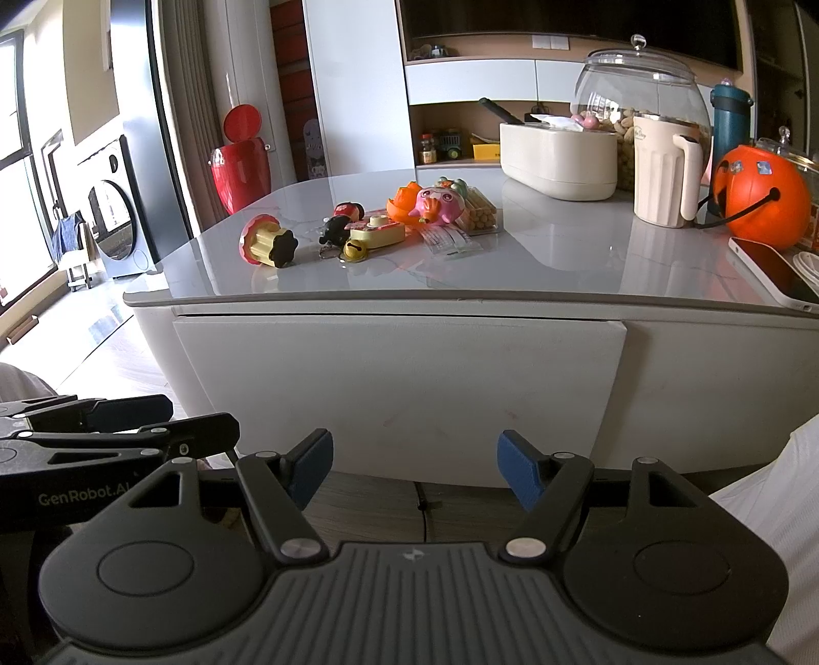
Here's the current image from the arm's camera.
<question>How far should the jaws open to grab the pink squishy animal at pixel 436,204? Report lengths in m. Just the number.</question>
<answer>0.053</answer>
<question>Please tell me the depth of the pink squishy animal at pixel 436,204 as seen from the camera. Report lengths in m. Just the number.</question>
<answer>0.384</answer>
